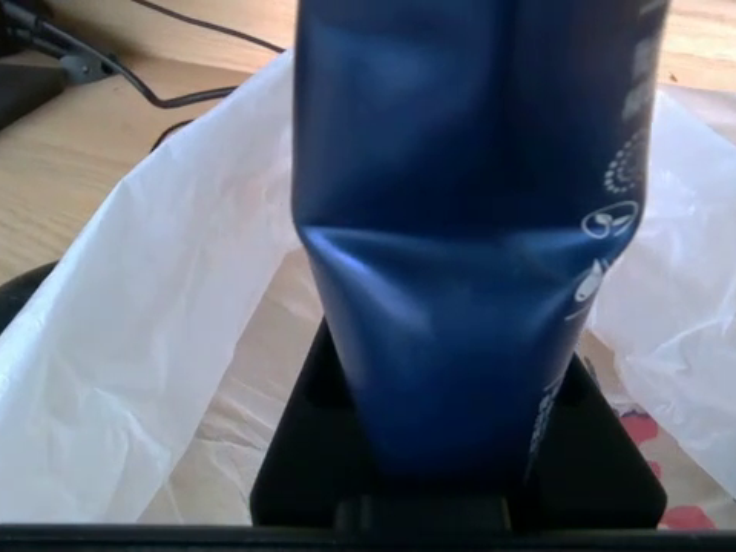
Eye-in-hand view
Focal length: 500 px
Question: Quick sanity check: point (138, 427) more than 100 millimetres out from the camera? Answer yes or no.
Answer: Yes.

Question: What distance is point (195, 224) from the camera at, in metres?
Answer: 0.136 metres.

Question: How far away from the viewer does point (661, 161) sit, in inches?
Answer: 6.9 inches.

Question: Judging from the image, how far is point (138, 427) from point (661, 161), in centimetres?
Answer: 19.1 centimetres.

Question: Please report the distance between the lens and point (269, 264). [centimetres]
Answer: 19.1 centimetres.

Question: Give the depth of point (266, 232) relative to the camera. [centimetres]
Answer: 17.5 centimetres.

